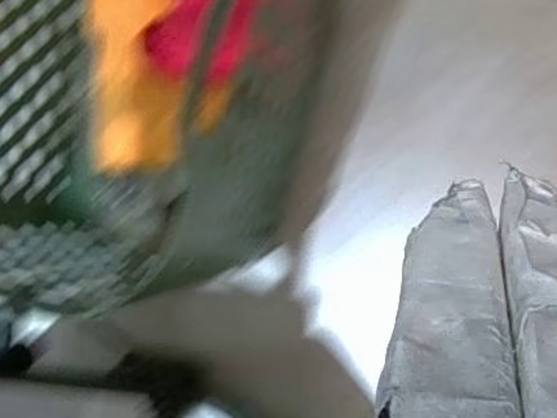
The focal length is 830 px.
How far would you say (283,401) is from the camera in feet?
2.705

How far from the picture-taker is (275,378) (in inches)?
32.71

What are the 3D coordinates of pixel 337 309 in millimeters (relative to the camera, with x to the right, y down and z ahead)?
(61, 101, 822)

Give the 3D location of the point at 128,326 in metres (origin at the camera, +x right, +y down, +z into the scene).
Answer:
(-0.148, 0.122, 0.890)

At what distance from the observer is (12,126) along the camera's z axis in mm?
753

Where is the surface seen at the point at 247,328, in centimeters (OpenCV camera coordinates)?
(-2.7, 12.0, 85.0)

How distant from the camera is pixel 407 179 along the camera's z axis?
31.54 inches

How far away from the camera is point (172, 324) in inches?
34.53

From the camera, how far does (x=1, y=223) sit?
2.464ft

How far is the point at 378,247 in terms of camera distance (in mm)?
809

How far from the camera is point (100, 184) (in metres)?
0.812

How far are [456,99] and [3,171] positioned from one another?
40.6 cm

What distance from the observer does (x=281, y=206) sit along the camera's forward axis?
837 mm
